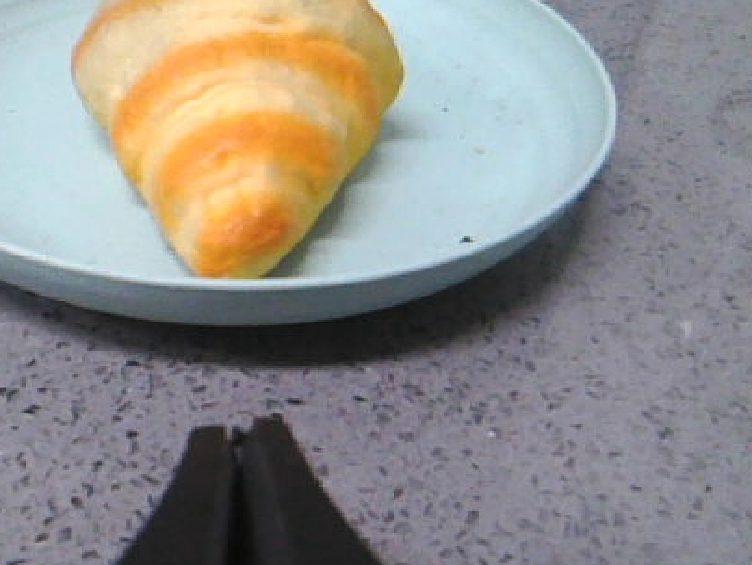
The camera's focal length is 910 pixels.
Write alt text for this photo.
A golden croissant sits on a light blue plate on a speckled grey countertop.
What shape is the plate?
Round
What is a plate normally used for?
Holding or serving food
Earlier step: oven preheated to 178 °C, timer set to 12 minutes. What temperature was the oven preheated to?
178 °C
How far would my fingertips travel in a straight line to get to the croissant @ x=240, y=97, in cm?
10.6cm
